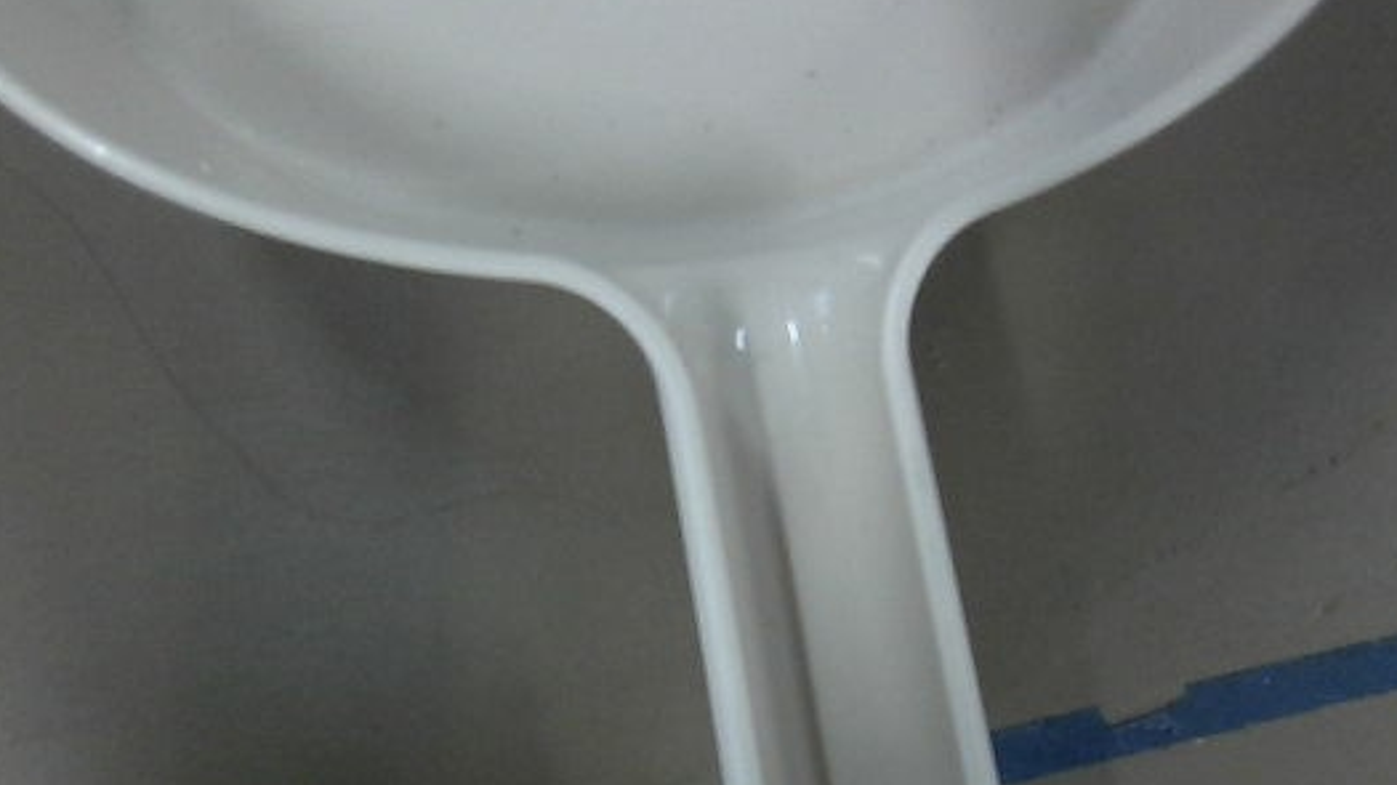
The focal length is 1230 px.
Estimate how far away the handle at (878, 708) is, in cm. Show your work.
Real size ≈ 3.1 cm
Edge pixels: (719, 735), (979, 691)
Size in pixels = √((979 - 719)² + (735 - 691)²) = 264 px
Distance = focal length · real size / size in pixels = 1230 · 3.1 / 264 = 14.4 cm
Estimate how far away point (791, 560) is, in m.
0.151
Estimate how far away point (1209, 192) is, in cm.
21.4
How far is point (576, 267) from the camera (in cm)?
15.4
